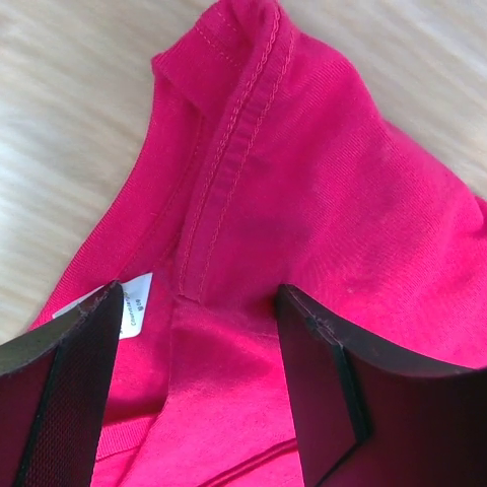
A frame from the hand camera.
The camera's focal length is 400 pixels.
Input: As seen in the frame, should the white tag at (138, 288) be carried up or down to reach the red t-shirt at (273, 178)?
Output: up
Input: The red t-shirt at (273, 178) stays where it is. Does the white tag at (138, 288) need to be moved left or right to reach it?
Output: right
